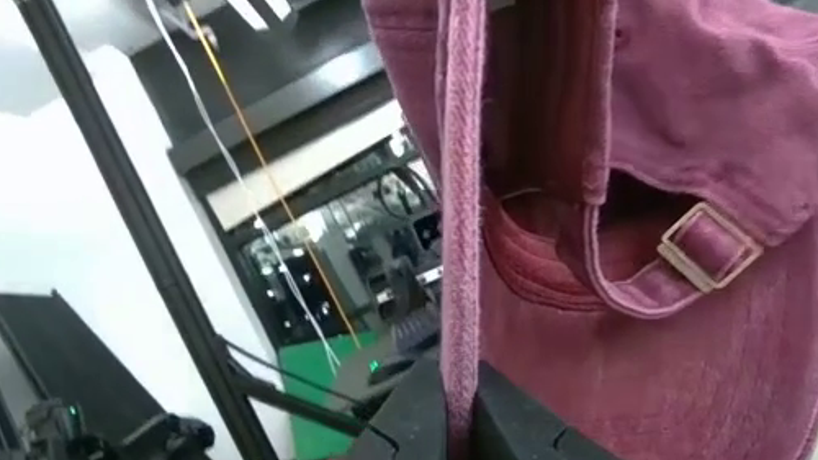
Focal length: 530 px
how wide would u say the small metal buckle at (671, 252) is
0.024 m
